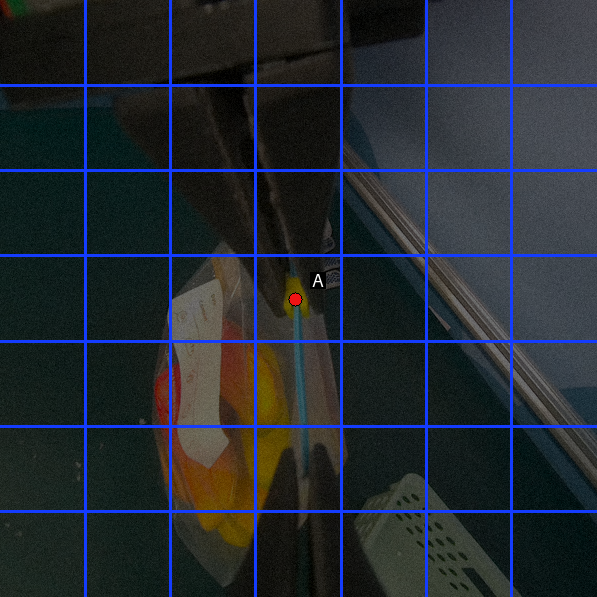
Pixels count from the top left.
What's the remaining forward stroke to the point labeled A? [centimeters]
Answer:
About 3.9 centimeters, forward only.
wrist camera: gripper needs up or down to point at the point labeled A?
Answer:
Up, toward the point labeled A.
